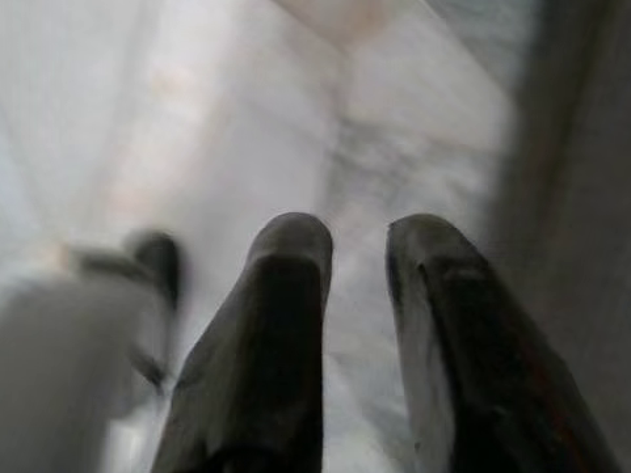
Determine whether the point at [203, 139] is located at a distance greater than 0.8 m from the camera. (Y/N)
N
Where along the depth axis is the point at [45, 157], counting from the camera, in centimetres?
59.9 cm
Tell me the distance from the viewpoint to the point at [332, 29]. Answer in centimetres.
62.9 cm
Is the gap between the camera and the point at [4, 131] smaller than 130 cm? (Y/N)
Y
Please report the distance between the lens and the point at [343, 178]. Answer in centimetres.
65.5 cm
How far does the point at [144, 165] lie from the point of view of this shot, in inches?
24.3 in
